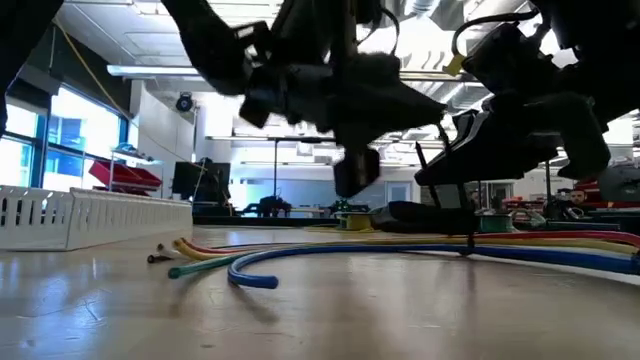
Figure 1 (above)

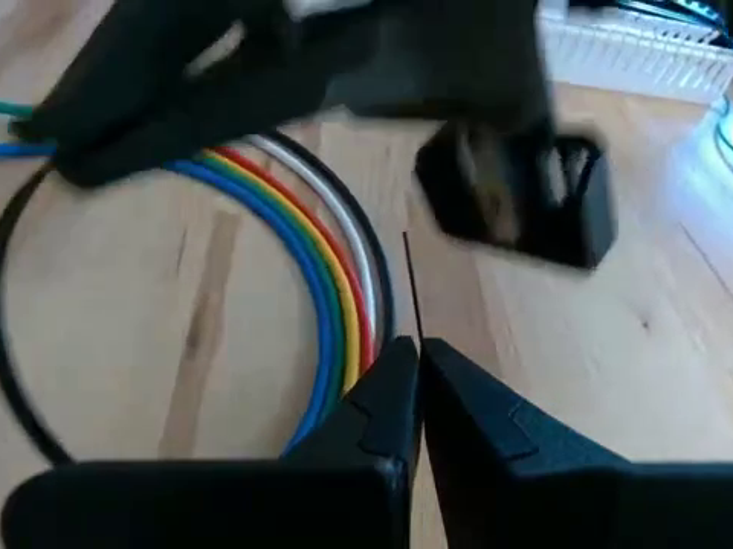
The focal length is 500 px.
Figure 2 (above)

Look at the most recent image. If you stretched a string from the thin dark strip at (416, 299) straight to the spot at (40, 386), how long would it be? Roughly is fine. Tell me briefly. It comes to 5 in.
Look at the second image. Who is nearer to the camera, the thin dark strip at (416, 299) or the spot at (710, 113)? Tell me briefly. That's the thin dark strip at (416, 299).
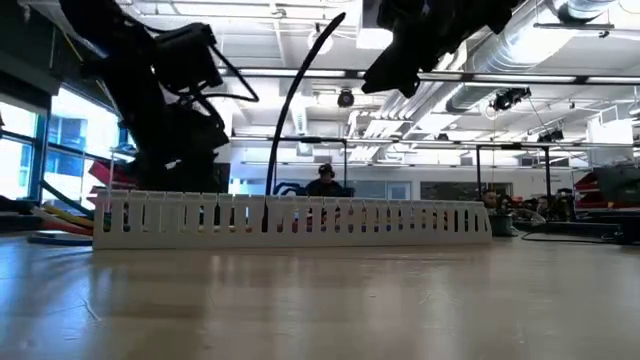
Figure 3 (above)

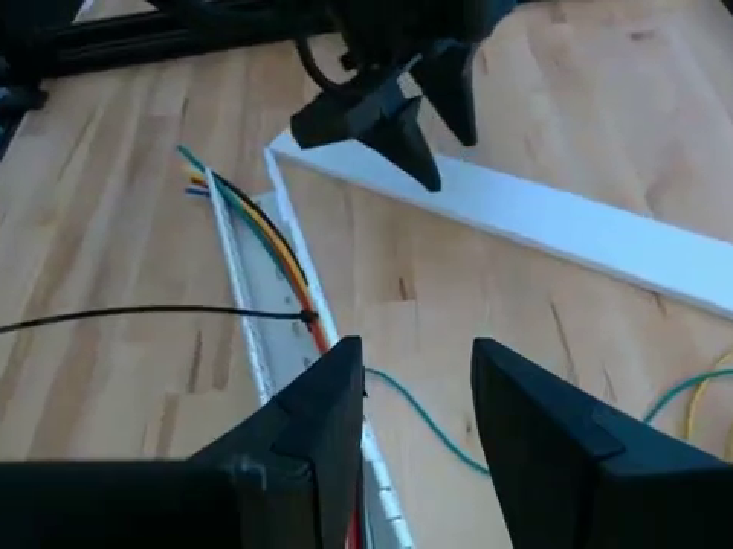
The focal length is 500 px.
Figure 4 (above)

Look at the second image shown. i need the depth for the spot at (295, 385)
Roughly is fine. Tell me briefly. I'd estimate 7 in.
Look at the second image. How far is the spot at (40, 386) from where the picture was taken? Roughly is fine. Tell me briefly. It's 6 in away.
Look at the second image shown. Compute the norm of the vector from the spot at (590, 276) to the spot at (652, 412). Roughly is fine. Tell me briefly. Looks like 3 in.
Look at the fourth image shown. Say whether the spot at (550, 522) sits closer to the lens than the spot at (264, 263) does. yes
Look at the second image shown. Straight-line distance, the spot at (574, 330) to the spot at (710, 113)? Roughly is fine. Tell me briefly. I'd say 14 in.
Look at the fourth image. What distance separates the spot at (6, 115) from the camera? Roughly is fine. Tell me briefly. That's 22 in.
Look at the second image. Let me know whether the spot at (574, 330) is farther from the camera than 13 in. no
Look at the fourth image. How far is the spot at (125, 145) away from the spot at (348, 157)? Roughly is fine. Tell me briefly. Roughly 9 in.
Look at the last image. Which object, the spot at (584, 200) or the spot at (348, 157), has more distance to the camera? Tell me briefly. Farther: the spot at (348, 157)
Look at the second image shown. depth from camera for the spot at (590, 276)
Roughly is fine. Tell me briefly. Approximately 9 in.
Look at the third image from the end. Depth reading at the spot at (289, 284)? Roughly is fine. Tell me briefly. It's roughly 8 in from the lens.
